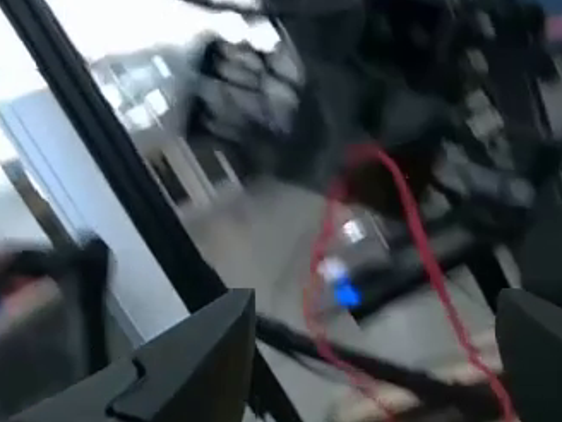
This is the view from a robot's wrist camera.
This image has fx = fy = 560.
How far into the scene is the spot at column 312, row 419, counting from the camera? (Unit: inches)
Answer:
27 inches.
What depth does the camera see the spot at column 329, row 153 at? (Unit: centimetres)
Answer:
23 centimetres.
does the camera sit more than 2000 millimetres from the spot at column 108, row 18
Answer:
Yes.
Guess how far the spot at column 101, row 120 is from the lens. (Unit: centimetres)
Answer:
59 centimetres.
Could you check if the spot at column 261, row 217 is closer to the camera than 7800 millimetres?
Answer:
Yes.
